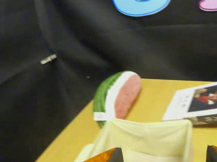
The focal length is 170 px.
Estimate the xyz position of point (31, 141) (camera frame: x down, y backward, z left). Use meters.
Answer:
(0.427, -0.957, 0.535)

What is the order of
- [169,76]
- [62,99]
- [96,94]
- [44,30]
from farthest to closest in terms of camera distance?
[62,99] → [44,30] → [169,76] → [96,94]

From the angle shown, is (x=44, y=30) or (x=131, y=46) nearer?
(x=131, y=46)

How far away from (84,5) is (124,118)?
690 millimetres

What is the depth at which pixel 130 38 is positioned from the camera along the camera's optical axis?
2.688ft

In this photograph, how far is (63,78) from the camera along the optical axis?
1.162 meters

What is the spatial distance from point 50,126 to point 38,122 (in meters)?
0.099

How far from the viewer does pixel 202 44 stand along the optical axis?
2.125 feet

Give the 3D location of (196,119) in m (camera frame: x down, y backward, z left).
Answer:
(0.129, -0.412, -0.240)

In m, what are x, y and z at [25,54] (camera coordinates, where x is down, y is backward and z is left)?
(-0.182, -0.974, 0.544)

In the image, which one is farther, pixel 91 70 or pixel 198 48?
pixel 91 70

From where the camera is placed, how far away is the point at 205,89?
0.491 m

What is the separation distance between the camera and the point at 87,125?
0.697 meters

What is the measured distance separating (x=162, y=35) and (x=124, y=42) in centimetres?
20.5

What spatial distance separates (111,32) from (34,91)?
0.633 m

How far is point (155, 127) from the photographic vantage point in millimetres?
338

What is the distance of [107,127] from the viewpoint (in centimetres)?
38.2

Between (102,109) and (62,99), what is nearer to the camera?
(102,109)

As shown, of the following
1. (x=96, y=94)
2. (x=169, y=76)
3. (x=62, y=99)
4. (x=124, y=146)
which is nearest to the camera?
(x=124, y=146)

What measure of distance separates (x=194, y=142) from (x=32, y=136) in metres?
0.960

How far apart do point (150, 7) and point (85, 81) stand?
0.680 metres

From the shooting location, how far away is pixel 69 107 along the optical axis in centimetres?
119.9

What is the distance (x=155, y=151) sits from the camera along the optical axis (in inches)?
15.93
